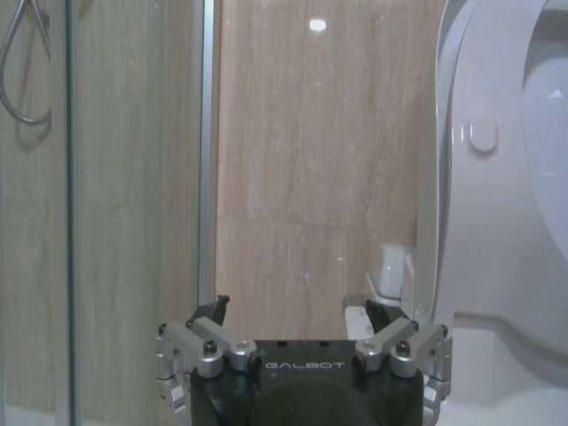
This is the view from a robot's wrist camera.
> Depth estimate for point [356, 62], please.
26.7 in
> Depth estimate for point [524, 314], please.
12.4 in
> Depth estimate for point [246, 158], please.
27.5 in
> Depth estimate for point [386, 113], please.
26.7 in
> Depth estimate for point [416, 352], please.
5.3 in
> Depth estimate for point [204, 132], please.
26.2 in
